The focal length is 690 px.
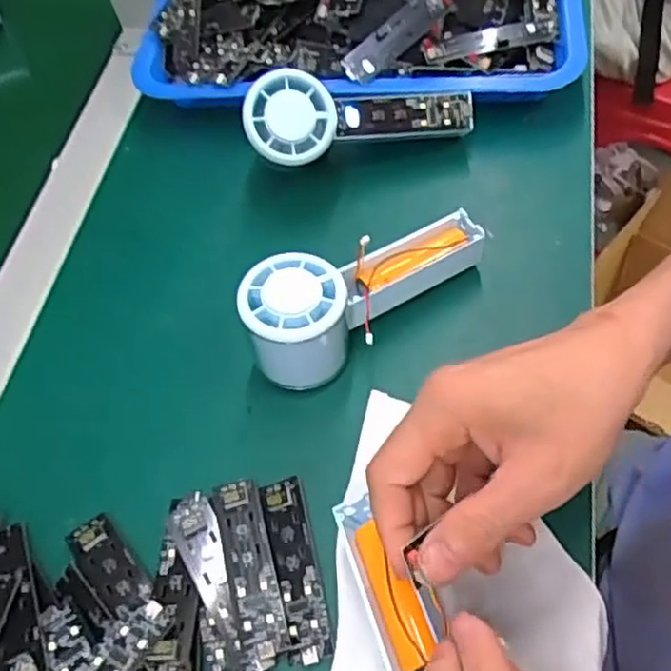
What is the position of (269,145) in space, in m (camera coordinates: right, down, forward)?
(-0.040, -0.119, 0.439)

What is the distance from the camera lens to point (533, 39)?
0.484 metres

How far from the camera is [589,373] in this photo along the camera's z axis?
0.276m

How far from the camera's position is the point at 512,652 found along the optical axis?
1.013 ft

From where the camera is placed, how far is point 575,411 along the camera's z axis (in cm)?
27.0

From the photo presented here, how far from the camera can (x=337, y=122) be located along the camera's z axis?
451 millimetres

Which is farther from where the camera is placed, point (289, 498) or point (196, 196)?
point (196, 196)

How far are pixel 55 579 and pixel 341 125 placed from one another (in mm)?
314

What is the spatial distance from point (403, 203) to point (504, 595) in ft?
0.896

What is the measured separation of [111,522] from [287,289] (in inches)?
6.16

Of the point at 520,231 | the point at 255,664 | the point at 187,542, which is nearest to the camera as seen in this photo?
the point at 255,664

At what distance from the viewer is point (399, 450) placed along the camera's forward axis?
0.277 meters

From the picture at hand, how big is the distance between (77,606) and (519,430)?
0.765ft

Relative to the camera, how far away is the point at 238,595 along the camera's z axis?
1.111 ft

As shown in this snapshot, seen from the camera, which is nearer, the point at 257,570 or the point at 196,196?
the point at 257,570

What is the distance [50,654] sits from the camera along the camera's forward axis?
0.328 metres

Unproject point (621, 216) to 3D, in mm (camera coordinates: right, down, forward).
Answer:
(562, -234, 1320)

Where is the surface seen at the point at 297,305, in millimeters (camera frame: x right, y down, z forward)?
(-19, -15, 361)

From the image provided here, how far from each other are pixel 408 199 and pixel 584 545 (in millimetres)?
261

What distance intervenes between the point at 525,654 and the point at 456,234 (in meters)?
0.232

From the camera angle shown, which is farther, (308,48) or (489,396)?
(308,48)

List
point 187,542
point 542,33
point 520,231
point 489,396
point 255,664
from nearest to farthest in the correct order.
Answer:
point 489,396 < point 255,664 < point 187,542 < point 520,231 < point 542,33

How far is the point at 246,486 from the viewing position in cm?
36.9
